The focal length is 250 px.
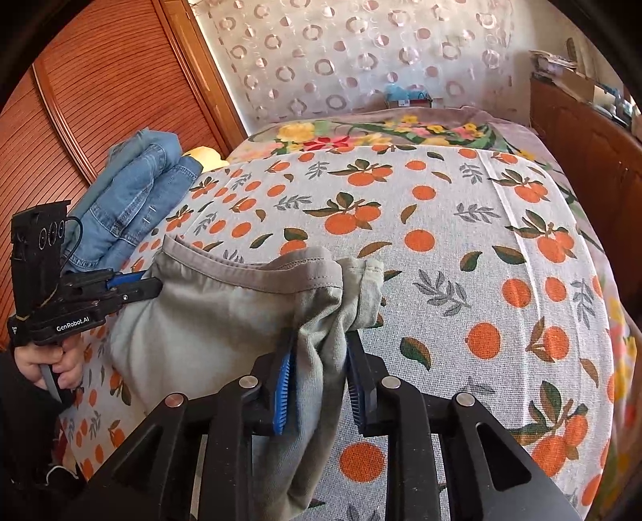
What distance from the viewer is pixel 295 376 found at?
0.10 m

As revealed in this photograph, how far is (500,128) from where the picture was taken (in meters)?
0.73

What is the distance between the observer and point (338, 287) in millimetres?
122

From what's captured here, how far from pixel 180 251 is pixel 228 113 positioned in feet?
7.14

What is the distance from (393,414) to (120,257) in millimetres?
361

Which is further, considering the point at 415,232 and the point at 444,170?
the point at 444,170

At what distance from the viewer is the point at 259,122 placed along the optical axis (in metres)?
1.90

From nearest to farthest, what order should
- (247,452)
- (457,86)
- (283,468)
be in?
(247,452) → (283,468) → (457,86)

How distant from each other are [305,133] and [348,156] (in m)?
0.92

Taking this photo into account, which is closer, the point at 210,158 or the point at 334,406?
the point at 334,406

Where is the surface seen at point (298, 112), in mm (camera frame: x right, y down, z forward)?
(-178, -1335, 1751)

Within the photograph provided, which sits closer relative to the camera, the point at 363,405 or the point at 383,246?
the point at 363,405

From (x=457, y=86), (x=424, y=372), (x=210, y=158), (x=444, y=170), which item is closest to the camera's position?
(x=424, y=372)

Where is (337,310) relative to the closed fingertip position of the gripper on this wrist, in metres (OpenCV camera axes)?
(0.007, -0.018, -0.010)

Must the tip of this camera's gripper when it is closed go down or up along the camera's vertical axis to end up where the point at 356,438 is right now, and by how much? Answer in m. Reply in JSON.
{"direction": "down", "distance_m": 0.043}

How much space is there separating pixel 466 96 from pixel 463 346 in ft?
6.43

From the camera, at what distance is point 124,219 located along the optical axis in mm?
242

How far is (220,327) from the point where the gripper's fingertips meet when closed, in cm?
6.5

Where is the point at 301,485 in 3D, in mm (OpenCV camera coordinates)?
(-8, 98, 84)

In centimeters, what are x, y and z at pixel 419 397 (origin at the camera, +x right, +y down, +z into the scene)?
(3.1, 3.9, 6.7)

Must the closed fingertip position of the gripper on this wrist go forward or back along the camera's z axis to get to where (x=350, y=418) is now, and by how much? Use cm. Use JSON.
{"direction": "back", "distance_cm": 2.2}

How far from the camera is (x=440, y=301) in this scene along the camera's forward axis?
13.1cm

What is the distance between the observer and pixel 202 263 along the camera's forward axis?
169mm

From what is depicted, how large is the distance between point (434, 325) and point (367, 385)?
67 mm

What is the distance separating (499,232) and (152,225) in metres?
0.41

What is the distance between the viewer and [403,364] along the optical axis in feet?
0.38

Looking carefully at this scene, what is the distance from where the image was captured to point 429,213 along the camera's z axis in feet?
0.57
